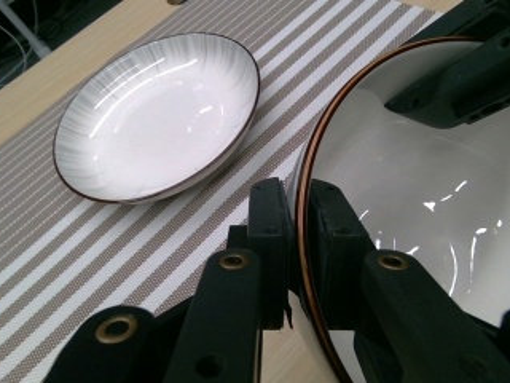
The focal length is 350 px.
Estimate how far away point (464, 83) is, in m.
0.09
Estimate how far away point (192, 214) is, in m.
0.26
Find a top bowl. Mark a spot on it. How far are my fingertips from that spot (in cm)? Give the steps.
Where the fingertips would meet: at (292, 214), depth: about 11.4 cm
Top bowl: at (153, 125), depth: about 30.6 cm
Forward = object depth - fingertip depth = 30.6 - 11.4 = 19.2 cm
Right of the fingertips: about -10.6 cm
Down from the fingertips: about -6.6 cm
Total distance = sqrt(forward^2 + right^2 + down^2) = sqrt(19.2^2 + (-10.6)^2 + (-6.6)^2) = 22.9 cm
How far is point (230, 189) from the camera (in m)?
0.26
